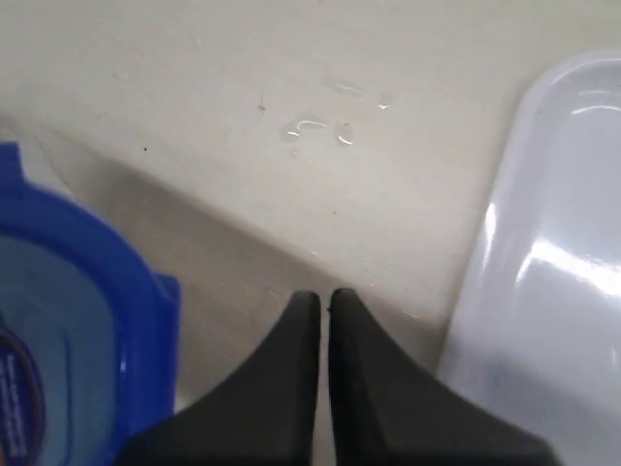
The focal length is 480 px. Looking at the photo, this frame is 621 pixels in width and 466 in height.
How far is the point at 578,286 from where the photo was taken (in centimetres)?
17.5

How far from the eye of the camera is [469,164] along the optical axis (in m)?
0.195

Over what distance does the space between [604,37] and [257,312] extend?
18.0 cm

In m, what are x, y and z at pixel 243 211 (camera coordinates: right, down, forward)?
(-0.032, -0.001, 0.229)

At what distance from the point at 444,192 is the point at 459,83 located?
0.153 feet

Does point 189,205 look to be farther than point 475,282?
Yes

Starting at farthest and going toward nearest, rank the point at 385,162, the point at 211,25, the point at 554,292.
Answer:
the point at 211,25
the point at 385,162
the point at 554,292

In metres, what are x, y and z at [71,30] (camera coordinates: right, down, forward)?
(-0.139, -0.107, 0.282)

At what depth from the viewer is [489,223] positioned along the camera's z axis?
0.616 ft

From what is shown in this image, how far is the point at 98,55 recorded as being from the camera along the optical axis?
0.892ft

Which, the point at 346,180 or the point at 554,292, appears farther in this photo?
the point at 346,180

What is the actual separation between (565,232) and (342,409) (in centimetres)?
12.8

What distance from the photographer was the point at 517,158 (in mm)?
187

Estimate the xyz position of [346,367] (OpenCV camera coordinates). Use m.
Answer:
(0.007, 0.027, 0.085)

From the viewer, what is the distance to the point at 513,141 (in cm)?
18.8

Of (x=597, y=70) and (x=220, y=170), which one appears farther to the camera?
(x=220, y=170)

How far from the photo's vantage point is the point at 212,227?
233mm

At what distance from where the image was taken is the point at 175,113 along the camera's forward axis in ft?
0.818

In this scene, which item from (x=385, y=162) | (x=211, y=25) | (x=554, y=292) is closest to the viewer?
(x=554, y=292)

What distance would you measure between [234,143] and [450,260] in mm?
116

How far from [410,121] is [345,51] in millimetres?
46

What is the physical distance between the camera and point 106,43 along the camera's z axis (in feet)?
0.890

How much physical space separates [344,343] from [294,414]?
0.090 ft
